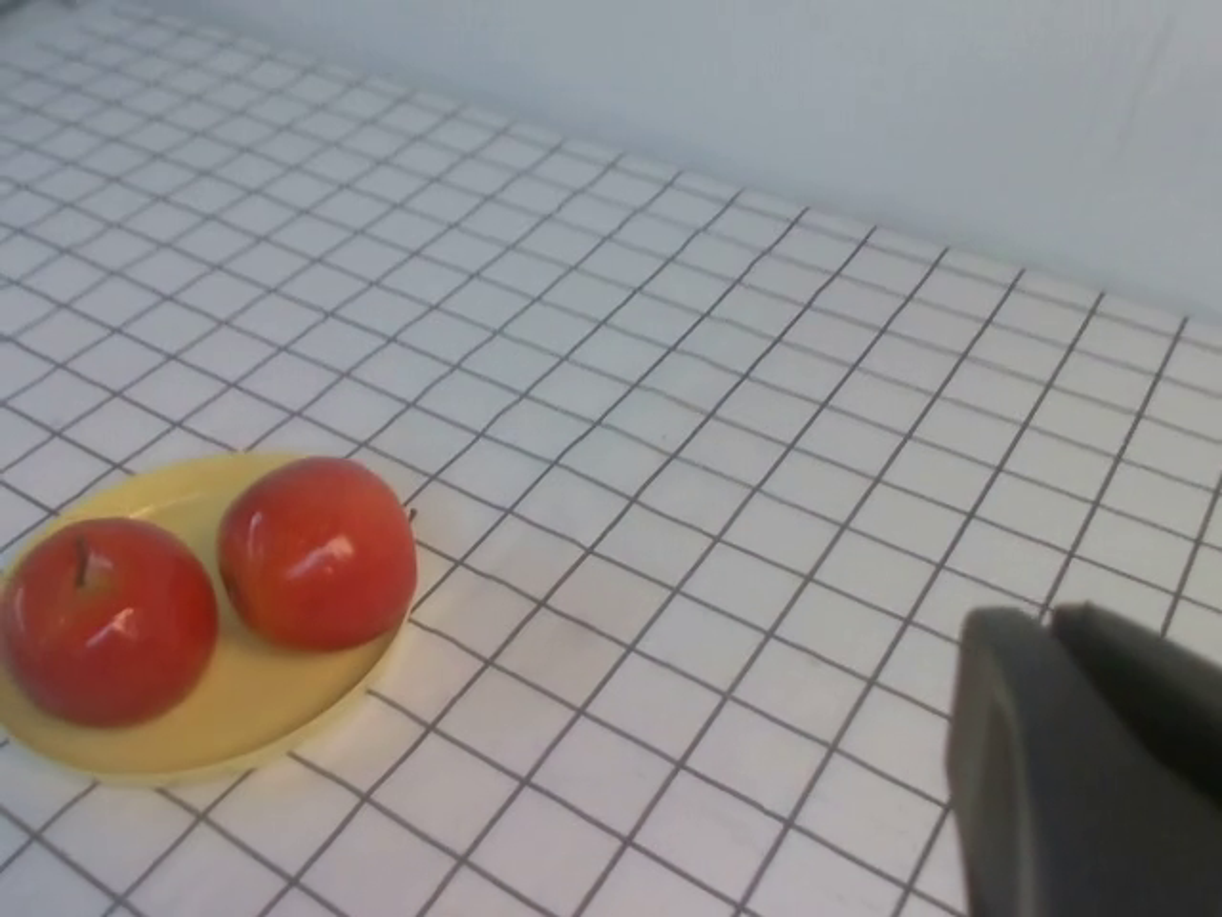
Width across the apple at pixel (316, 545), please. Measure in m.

The apple at pixel (316, 545): about 0.074 m.

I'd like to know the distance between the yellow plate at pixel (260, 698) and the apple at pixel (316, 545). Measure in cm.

~6.6 cm

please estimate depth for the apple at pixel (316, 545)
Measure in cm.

Maybe 44.3 cm.

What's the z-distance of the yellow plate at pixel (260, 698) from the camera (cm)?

Close to 45.6 cm.

